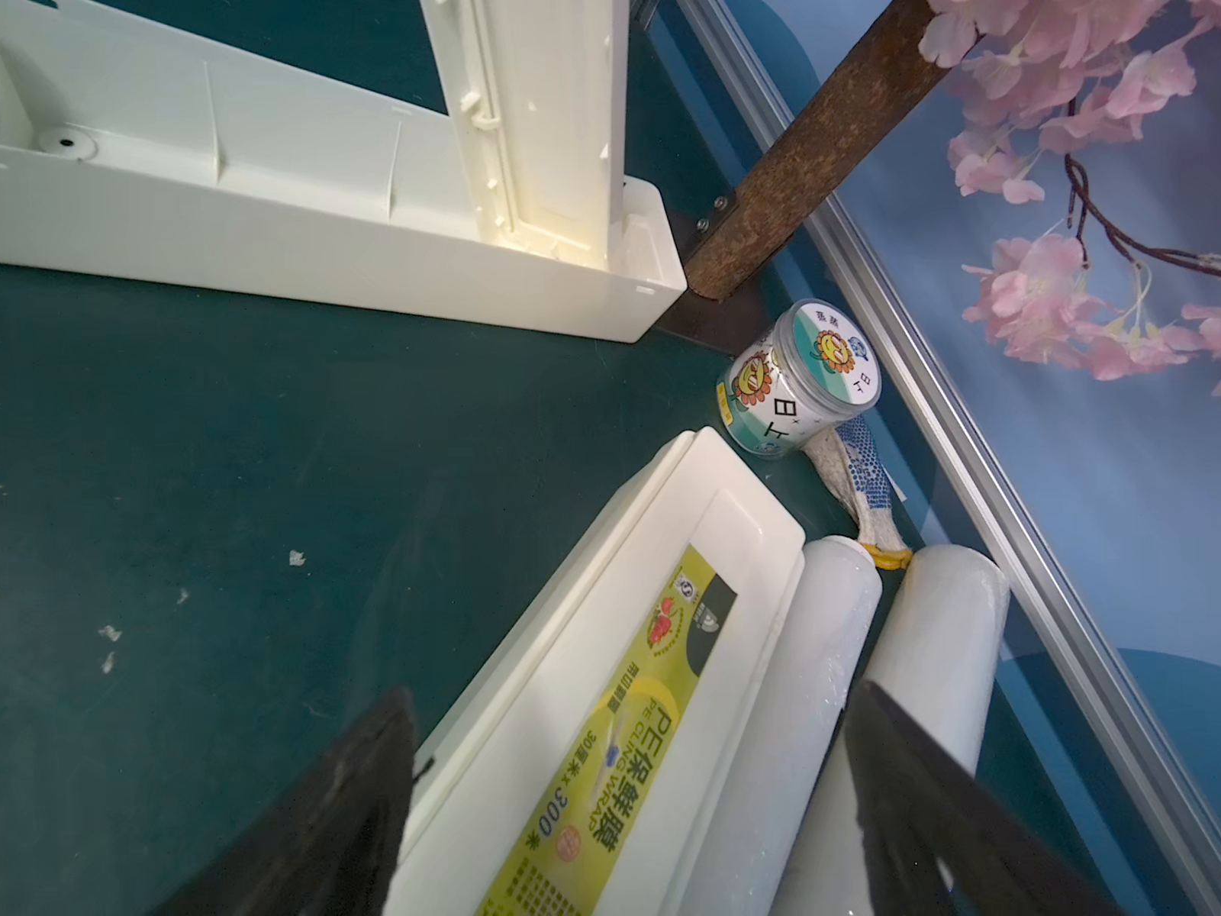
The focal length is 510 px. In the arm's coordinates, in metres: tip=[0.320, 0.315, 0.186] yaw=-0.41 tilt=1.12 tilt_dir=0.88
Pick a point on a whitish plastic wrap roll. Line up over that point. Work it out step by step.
Whitish plastic wrap roll: pixel (936, 650)
Where the gripper would land: (486, 754)
Offset right in the image ≈ 0.305 m
Offset up in the image ≈ 0.067 m
Image right, in the arm's axes = (cos(yaw), sin(yaw)) = (cos(-0.41), sin(-0.41)) = (0.917, -0.399)
Image up, in the arm's axes = (-sin(yaw), cos(yaw)) = (0.399, 0.917)
Move = offset right × image right + offset up × image up = 0.305 × (0.917, -0.399) + 0.067 × (0.399, 0.917) = (0.306, -0.060) m
Target = tip + move = (0.320, 0.315) + (0.306, -0.060) = (0.626, 0.255) m
Distance to move = √(0.306² + (-0.060)²) = 0.312 m
Lined up to begin with (within 0.02 m)? 0.312 ≥ 0.02, so no
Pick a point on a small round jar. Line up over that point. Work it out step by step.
Small round jar: pixel (799, 383)
Where the gripper would land: (486, 754)
Offset right in the image ≈ 0.182 m
Offset up in the image ≈ 0.206 m
Image right, in the arm's axes = (cos(yaw), sin(yaw)) = (cos(-0.41), sin(-0.41)) = (0.917, -0.399)
Image up, in the arm's axes = (-sin(yaw), cos(yaw)) = (0.399, 0.917)
Move = offset right × image right + offset up × image up = 0.182 × (0.917, -0.399) + 0.206 × (0.399, 0.917) = (0.249, 0.116) m
Target = tip + move = (0.320, 0.315) + (0.249, 0.116) = (0.569, 0.431) m
Distance to move = √(0.249² + 0.116²) = 0.275 m
Lined up to begin with (within 0.02 m)? 0.275 ≥ 0.02, so no
